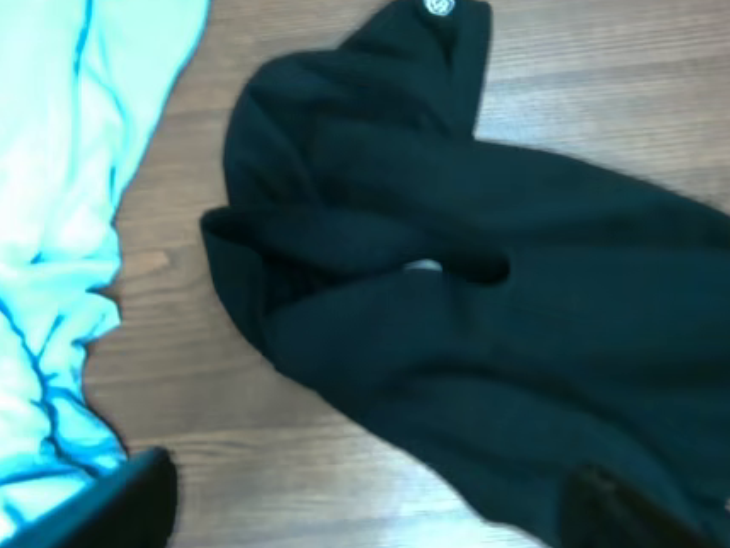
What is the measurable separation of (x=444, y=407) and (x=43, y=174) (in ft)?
0.958

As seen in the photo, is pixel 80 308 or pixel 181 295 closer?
pixel 80 308

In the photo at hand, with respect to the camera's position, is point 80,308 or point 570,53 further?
point 570,53

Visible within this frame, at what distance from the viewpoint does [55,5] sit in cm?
34.8

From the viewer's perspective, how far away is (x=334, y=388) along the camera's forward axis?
0.353 meters

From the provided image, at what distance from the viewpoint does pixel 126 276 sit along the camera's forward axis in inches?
14.44

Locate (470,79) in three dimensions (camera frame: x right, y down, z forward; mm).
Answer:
(69, -127, 362)

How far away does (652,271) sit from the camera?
0.348 m

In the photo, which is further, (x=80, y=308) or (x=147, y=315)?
(x=147, y=315)

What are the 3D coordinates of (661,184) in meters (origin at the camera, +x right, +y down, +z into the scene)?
(0.199, -0.060, 0.368)

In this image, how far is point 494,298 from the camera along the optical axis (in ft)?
1.126

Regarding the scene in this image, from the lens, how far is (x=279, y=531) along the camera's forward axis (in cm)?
37.3

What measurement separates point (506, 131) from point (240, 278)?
0.650 feet

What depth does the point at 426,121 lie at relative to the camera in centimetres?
35.4

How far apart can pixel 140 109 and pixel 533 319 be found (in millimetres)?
284

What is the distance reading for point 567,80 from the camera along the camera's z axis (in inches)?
14.40

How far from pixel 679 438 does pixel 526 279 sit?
14.7cm

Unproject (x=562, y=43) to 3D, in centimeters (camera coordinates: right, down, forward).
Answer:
(13.1, -15.3, 36.5)

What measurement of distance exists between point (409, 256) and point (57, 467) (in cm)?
25.5

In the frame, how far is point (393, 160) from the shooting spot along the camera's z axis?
34.8 centimetres

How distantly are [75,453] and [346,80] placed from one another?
296mm
